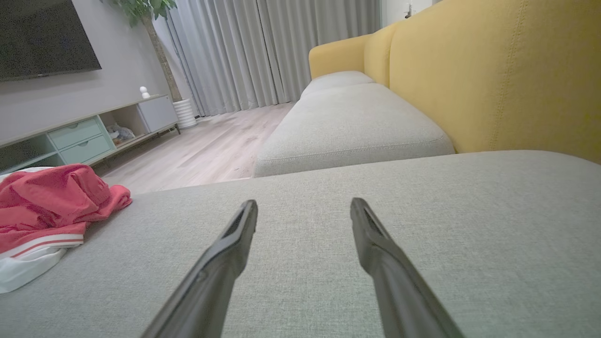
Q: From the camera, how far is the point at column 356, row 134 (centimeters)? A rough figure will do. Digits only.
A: 65
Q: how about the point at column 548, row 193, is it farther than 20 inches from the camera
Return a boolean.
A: false
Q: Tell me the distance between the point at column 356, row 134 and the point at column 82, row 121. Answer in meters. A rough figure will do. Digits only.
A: 2.27
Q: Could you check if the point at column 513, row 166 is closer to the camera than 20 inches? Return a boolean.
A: true
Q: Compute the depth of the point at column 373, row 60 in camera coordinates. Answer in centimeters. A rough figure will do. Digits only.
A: 182
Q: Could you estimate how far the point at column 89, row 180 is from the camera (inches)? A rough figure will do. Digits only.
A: 15
